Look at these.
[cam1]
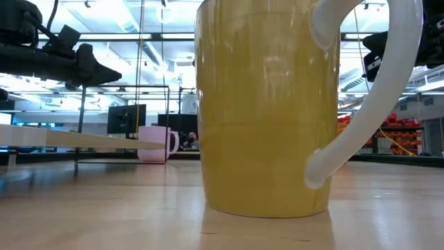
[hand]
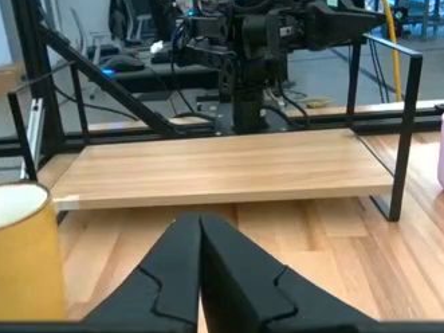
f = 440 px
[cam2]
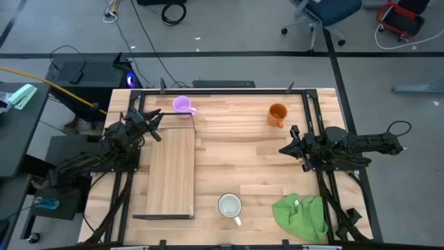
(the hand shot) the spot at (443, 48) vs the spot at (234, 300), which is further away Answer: the spot at (443, 48)
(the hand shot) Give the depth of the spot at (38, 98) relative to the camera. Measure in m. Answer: 0.735 m
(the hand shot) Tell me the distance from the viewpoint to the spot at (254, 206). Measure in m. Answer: 0.554 m
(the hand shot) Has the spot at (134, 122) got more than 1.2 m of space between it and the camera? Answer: no
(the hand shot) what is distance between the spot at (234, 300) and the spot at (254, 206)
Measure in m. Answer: 0.481 m
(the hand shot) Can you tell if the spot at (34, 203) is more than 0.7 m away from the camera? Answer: no
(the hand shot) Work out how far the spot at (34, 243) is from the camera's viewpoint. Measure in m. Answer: 0.318 m
